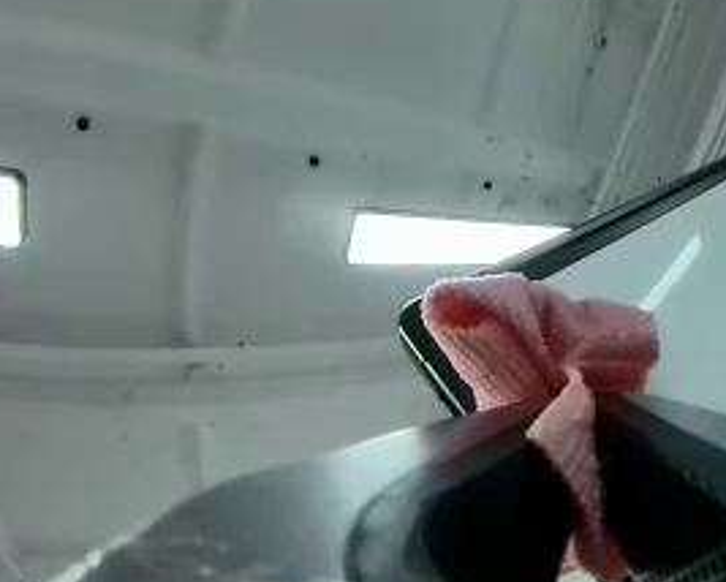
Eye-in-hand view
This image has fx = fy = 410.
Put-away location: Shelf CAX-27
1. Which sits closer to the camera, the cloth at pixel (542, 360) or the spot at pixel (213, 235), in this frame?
the cloth at pixel (542, 360)
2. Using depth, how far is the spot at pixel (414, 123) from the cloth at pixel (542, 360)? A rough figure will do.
~2.2 m
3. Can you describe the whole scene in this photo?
A crumpled pink cloth sits at the gripper near the lower right, in front of a pale panel with a dark edge. Behind it is a large greyish-white surface with a few small dark spots and bright white light panels.
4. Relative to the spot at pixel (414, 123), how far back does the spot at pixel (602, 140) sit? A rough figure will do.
~0.4 m
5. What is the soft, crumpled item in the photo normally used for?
Wiping and cleaning surfaces
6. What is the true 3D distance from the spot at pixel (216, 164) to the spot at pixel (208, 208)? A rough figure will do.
~0.2 m
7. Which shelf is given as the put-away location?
The put-away location is shelf CAX-27.
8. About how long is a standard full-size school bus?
A standard full-size school bus is roughly 11 to 12 metres long, or about 35 to 40 feet.
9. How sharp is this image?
The image is rather soft and slightly blurry, with little fine detail.
